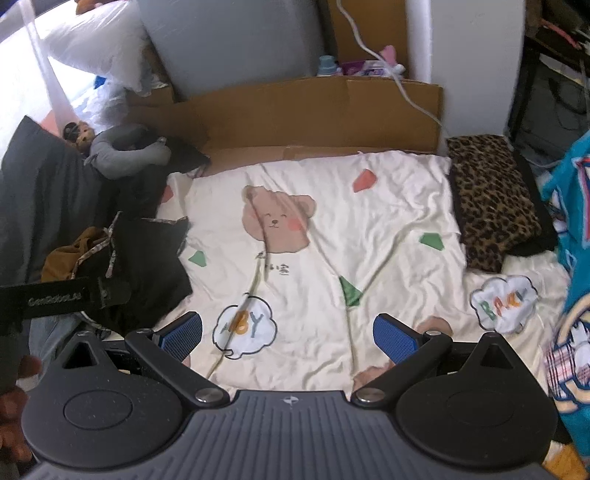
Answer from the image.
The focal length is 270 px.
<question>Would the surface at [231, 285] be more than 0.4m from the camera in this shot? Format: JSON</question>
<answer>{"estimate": true}</answer>
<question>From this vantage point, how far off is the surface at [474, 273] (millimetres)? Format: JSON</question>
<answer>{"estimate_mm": 461}</answer>
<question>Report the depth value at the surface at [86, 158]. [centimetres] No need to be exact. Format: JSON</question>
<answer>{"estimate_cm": 65}</answer>
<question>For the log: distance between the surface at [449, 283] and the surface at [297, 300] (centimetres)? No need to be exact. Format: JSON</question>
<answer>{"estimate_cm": 30}</answer>
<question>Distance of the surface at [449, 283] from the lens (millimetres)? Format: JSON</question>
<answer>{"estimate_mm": 465}</answer>
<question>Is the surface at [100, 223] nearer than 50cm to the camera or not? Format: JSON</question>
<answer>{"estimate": false}</answer>
